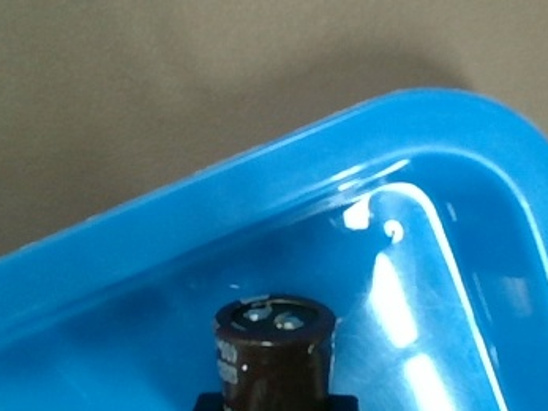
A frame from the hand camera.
1. Check: the dark brown cylindrical capacitor at (x=274, y=407) nearer than 0.3 metres to camera?
Yes
2. Please report the distance between the lens and the surface at (x=487, y=372).
0.171 metres
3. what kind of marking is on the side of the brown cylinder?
pale printed lettering
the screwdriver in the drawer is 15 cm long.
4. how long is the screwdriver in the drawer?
15 cm
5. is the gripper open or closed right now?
it looks closed around the dark cylinder, with black tips showing on either side of it.
6. At what distance from the camera does the surface at (x=8, y=395) appear?
0.164 metres
7. How far away from the viewer does the surface at (x=225, y=120) sit?
0.155 metres
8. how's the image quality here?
it's a bit soft and grainy, with bright glare in places.
